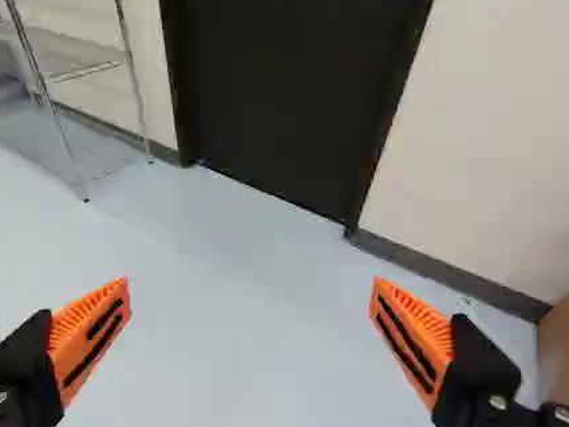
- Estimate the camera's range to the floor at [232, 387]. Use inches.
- 33 inches.
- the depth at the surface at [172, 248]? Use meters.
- 1.17 meters.
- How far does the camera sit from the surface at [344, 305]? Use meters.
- 1.07 meters.
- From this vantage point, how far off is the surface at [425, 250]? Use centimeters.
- 121 centimeters.
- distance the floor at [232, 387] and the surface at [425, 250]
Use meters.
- 0.81 meters.
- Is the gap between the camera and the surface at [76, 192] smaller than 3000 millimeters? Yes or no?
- Yes.
